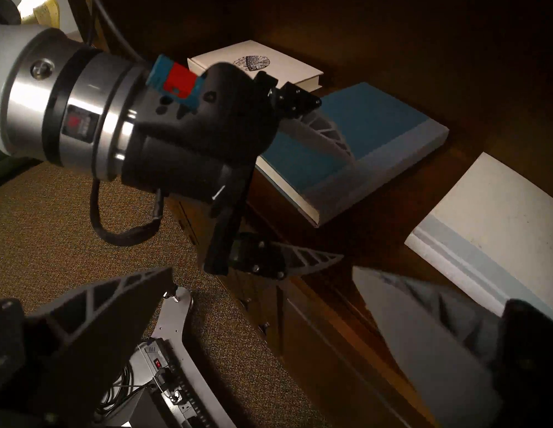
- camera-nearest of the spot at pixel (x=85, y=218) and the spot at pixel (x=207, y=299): The spot at pixel (x=207, y=299).
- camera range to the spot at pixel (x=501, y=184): 29.8 cm.
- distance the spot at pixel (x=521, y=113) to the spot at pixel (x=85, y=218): 162.4 cm.
